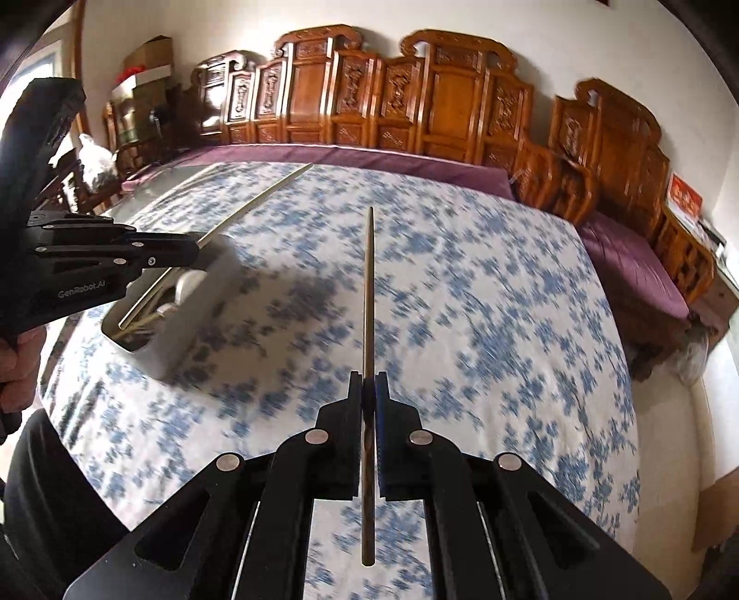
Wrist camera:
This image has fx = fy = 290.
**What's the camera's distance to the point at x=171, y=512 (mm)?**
43

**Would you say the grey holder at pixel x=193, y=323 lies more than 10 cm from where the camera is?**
yes

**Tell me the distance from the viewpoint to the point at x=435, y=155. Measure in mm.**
1112

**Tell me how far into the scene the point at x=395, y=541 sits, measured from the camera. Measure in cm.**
17.2

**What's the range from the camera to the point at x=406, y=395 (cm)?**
26.6

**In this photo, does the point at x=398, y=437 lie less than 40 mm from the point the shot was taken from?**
no

